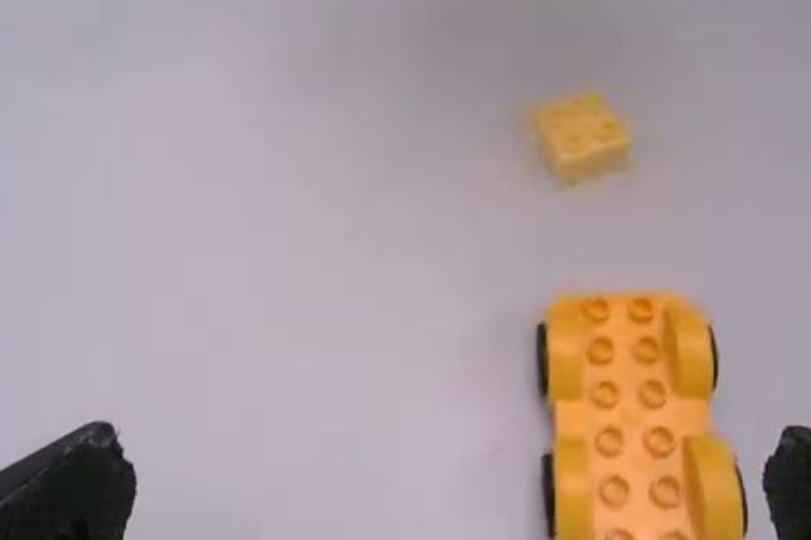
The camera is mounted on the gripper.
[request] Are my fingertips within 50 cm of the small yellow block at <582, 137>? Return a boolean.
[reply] True
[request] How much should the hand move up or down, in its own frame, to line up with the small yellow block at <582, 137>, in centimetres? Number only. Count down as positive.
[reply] 2.4
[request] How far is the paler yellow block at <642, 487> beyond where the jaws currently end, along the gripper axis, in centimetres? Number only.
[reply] 8.2
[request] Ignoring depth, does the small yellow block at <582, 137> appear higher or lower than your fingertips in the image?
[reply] Higher
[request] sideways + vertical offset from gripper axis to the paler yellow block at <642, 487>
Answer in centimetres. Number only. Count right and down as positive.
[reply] [6.3, 9.6]
